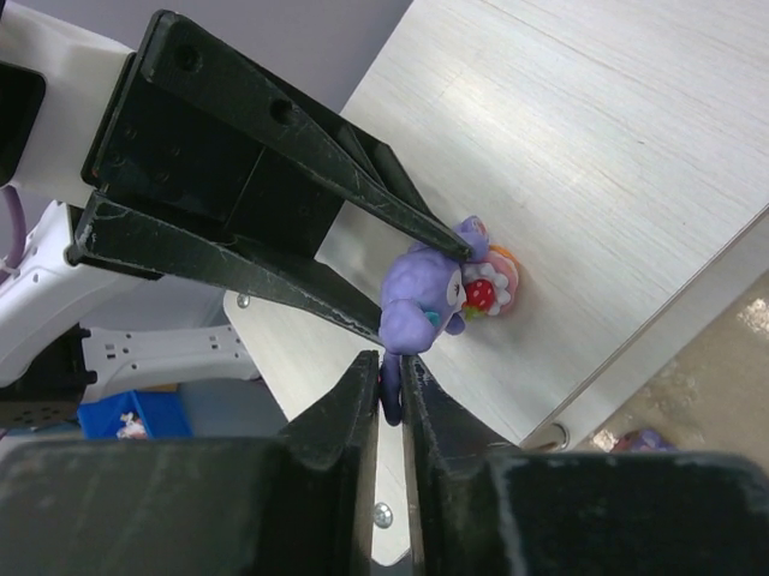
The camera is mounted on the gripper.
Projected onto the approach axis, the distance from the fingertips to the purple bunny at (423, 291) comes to 0.9 in.
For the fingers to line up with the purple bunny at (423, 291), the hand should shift 0.4 in right.
